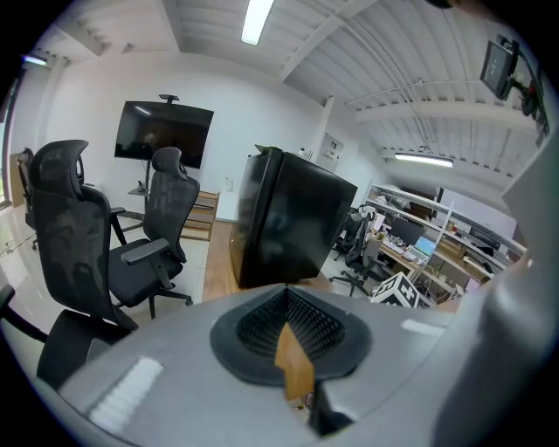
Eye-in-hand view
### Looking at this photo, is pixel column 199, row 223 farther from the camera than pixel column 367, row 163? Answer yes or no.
no

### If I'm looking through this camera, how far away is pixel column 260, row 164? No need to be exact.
~37cm

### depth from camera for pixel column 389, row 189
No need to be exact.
~272cm

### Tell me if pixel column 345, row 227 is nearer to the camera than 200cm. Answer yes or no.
no

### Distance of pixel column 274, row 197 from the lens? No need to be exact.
~36cm

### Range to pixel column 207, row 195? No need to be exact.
~166cm

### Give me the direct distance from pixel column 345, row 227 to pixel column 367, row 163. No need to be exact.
~176cm

